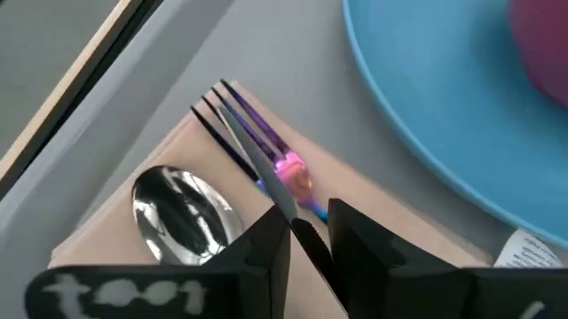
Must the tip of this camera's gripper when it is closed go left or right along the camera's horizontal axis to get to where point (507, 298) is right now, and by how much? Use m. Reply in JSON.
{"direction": "right", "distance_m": 0.018}

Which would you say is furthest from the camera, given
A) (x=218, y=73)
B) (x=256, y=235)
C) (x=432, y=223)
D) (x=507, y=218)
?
(x=218, y=73)

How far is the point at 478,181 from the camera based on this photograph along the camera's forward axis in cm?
13.5

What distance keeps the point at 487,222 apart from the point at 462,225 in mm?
13

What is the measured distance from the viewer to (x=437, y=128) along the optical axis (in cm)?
15.1

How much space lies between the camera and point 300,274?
125 millimetres

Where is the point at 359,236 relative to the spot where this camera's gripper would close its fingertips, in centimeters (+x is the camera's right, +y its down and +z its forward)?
(0.9, 0.0, -3.6)

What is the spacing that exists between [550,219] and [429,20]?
0.131 m

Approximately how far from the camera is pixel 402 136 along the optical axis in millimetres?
128

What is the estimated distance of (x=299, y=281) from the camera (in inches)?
4.92

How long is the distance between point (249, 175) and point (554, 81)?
0.144 meters

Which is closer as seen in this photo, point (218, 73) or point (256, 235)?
point (256, 235)

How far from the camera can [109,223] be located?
13.4cm

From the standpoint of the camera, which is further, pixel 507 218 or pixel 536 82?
pixel 536 82

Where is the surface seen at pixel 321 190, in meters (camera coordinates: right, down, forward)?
(0.018, 0.014, 0.143)

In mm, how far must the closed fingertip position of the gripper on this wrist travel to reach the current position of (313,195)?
30

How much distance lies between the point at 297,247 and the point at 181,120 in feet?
0.300

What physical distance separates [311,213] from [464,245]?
2.99 inches

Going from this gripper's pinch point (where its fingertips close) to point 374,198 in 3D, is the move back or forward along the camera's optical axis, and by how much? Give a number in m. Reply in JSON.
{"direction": "forward", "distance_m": 0.032}

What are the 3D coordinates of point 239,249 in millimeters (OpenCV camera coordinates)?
(-11, 21, 68)

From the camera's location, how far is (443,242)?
0.134m

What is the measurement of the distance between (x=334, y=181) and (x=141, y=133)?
0.341 feet

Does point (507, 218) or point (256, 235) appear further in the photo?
point (507, 218)

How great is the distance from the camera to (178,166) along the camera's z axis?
145 millimetres

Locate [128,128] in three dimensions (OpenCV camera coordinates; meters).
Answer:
(-0.078, -0.016, 0.142)

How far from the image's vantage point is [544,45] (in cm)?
11.8

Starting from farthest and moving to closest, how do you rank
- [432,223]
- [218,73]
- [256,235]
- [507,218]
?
1. [218,73]
2. [432,223]
3. [507,218]
4. [256,235]
